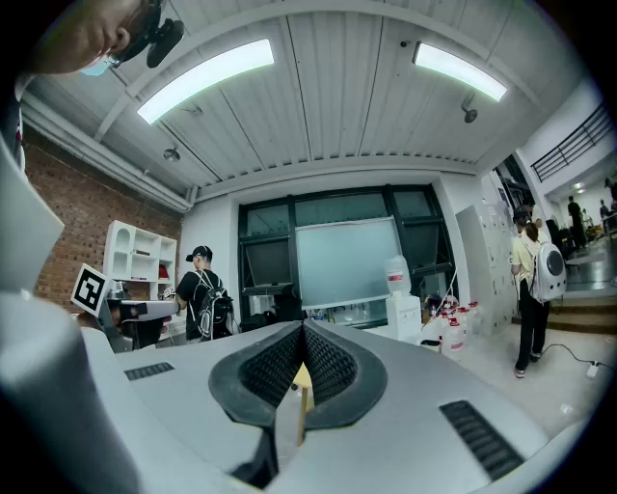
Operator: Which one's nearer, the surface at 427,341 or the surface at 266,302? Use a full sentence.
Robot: Looking at the surface at 427,341 and the surface at 266,302, what sits nearer the lens is the surface at 427,341.
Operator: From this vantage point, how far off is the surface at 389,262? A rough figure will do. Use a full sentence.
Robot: The camera sees the surface at 389,262 at a depth of 5 ft.
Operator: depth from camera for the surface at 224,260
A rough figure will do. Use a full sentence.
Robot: Seen from the camera, the surface at 224,260 lies at a depth of 6 ft.
